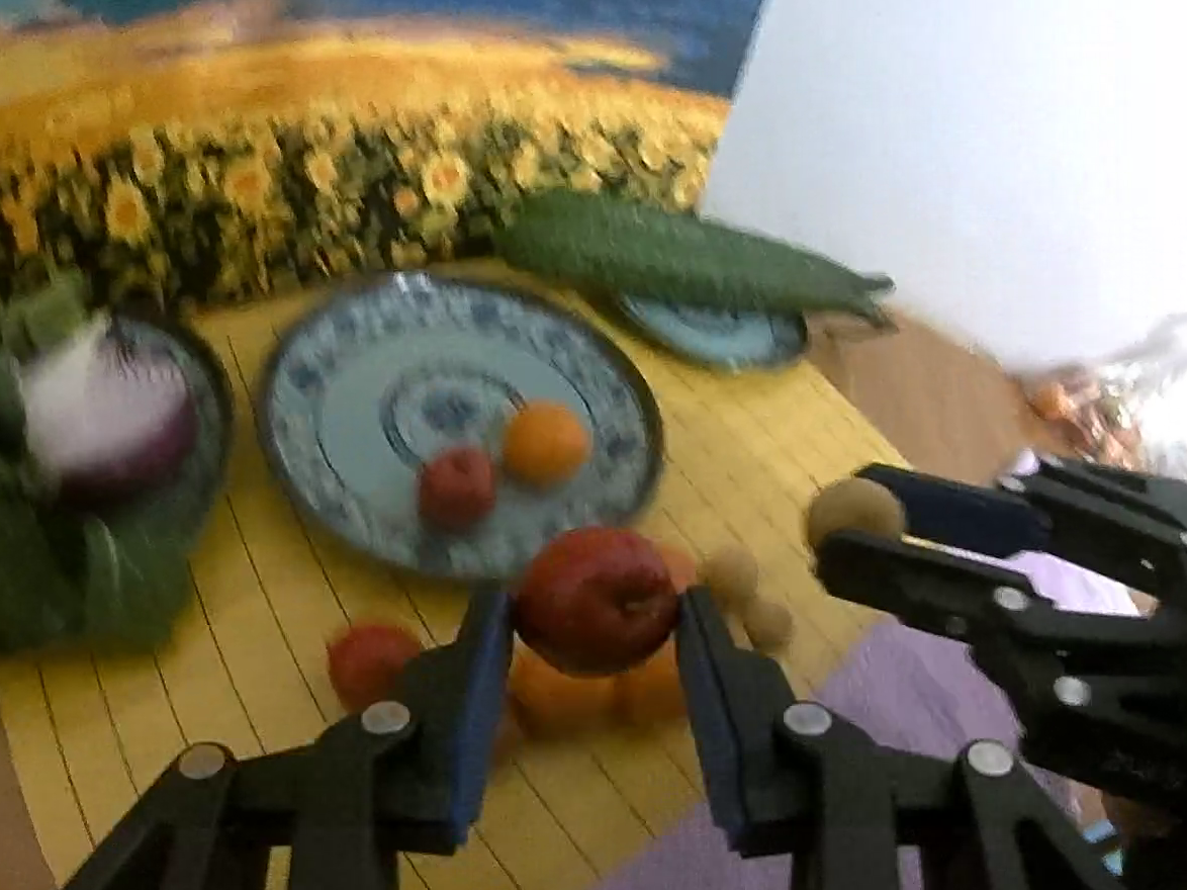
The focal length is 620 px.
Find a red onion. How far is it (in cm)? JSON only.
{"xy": [110, 420], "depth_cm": 15.7}
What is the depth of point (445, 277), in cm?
31.3
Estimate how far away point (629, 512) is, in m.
0.245
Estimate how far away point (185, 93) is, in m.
0.198
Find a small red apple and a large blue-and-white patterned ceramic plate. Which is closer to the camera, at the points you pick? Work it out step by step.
Small red apple: pixel (459, 478), depth ~ 21.3 cm
Large blue-and-white patterned ceramic plate: pixel (414, 365), depth ~ 28.0 cm
Compare the depths: 21.3 < 28.0
Closer: small red apple
